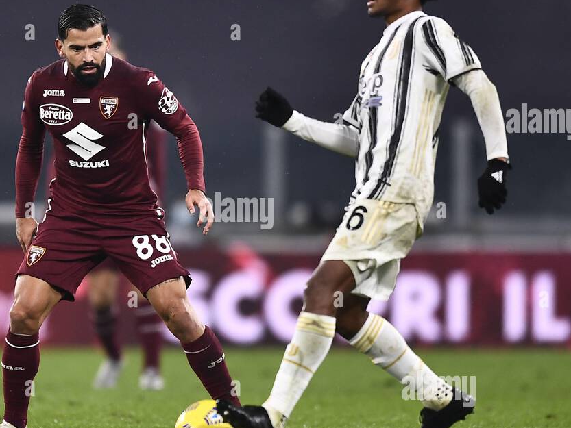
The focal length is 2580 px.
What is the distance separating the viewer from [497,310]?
22.2m

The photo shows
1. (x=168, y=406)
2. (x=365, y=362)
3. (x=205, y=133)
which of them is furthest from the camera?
(x=205, y=133)

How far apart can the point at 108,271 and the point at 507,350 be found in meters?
6.16

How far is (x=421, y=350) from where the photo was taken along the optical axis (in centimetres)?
2178

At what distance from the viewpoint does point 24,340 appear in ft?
33.3

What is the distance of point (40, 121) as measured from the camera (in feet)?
33.4

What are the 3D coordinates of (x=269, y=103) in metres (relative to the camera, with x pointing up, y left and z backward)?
(0.40, 0.06, -9.41)

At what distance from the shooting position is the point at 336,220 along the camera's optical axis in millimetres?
25312

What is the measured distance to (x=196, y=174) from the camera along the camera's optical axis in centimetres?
1025

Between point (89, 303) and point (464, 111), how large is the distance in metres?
12.7

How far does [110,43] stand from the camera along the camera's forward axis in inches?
431

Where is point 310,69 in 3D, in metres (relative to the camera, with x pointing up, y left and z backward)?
(2.02, -0.35, -35.98)

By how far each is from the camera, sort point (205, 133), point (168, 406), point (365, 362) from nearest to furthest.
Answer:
point (168, 406)
point (365, 362)
point (205, 133)

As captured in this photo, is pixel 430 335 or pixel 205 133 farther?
pixel 205 133

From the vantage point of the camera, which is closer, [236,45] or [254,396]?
[254,396]

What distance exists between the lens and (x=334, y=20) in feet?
118

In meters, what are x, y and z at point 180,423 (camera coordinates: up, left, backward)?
(-0.76, 0.38, -9.31)

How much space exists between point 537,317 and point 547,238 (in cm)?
495

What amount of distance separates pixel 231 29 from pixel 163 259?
81.2ft

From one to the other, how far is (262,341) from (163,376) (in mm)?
3733

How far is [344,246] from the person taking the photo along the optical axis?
29.9 ft

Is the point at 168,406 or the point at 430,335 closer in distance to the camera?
the point at 168,406

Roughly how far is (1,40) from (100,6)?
6.17 feet
